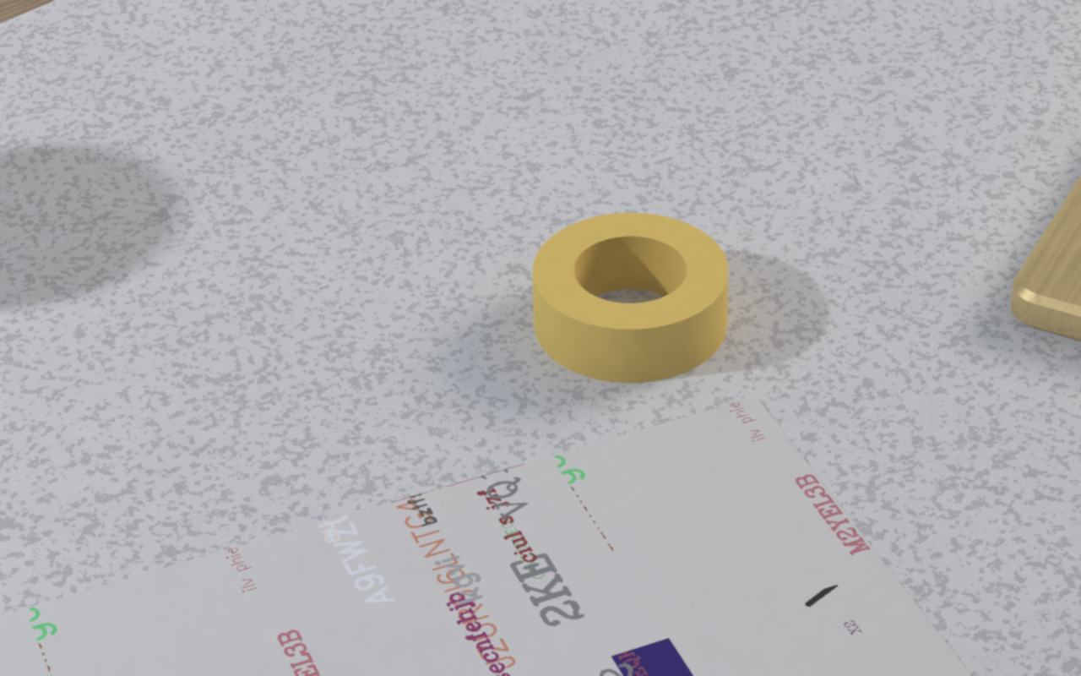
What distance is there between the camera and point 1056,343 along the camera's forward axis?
0.74 m

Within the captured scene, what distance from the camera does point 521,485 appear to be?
697mm

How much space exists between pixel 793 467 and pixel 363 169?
0.19 meters

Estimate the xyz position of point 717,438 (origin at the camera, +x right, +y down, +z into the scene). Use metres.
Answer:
(0.048, 0.027, 0.710)

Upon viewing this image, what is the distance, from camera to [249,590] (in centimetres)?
66.7

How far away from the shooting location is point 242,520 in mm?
689

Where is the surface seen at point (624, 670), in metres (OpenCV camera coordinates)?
(0.021, 0.081, 0.641)

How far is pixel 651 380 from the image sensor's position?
2.395 ft

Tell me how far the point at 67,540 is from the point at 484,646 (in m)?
0.12

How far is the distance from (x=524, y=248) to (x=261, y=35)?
0.15 metres

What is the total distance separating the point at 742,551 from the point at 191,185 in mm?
235

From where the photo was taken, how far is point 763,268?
771mm

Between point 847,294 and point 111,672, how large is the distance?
24.5cm

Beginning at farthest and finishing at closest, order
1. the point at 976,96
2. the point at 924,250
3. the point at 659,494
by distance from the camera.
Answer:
1. the point at 976,96
2. the point at 924,250
3. the point at 659,494

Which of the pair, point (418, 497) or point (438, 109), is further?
point (438, 109)

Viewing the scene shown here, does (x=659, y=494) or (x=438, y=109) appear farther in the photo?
(x=438, y=109)

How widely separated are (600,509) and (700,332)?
0.07 m

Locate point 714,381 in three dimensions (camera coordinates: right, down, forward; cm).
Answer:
(4.9, 1.2, 73.0)

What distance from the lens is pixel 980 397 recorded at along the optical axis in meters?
0.72

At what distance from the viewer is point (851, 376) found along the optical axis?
28.74 inches

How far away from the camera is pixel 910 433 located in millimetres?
710

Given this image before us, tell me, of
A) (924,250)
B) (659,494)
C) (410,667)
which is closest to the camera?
(410,667)

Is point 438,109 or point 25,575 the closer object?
point 25,575
